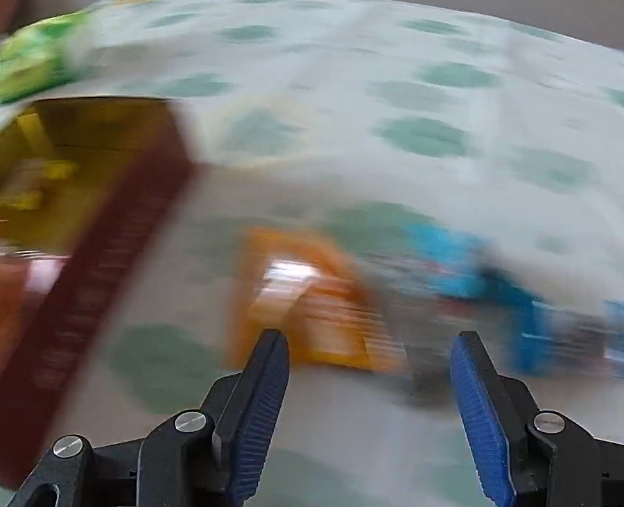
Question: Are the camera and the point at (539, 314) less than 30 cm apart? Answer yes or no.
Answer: Yes

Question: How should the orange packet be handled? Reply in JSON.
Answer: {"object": "orange packet", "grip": "gentle pinch", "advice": "close the fingers slowly and avoid crushing it"}

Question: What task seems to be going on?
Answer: The gripper seems to be picking up or sorting small packets, perhaps into or out of the box.

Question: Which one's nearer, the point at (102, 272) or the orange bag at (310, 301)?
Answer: The orange bag

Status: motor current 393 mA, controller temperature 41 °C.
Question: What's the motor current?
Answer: The motor current is 393 mA.

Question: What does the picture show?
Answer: A blurry wrist-camera view shows a two-fingered gripper over a spotted cloth with shiny wrappers and an open dark red box on it.

